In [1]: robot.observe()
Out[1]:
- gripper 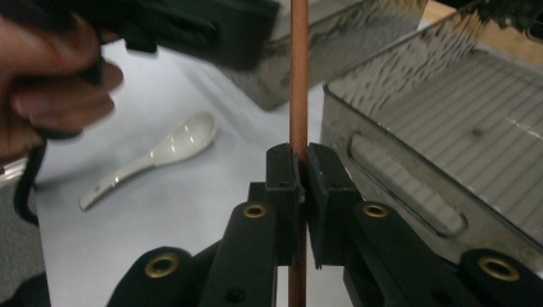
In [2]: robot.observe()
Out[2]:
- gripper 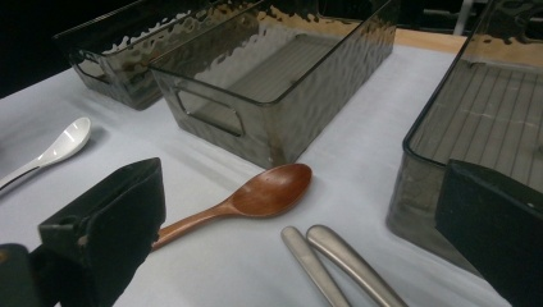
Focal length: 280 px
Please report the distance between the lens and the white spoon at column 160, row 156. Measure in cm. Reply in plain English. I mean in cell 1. It's about 25.1 centimetres away.
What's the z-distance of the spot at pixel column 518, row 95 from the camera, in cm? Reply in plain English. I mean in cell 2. I'd estimate 26.6 centimetres.
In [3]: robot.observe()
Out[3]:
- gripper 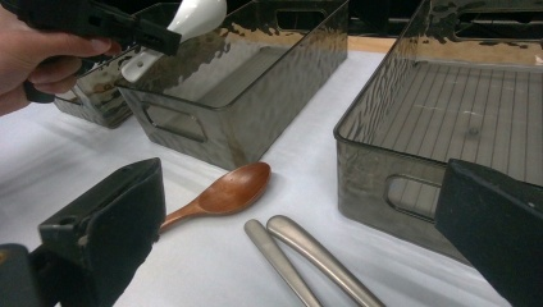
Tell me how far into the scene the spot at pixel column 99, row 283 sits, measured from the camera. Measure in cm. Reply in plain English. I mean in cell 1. The depth is 19.5 centimetres.
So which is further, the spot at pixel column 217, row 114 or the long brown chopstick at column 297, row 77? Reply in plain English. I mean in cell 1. The spot at pixel column 217, row 114, by depth.
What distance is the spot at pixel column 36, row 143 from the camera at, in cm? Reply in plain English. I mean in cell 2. Maybe 33.4 centimetres.
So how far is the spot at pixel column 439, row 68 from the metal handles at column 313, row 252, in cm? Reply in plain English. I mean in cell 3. About 27.8 centimetres, straight-line.
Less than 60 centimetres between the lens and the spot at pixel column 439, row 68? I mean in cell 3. Yes.
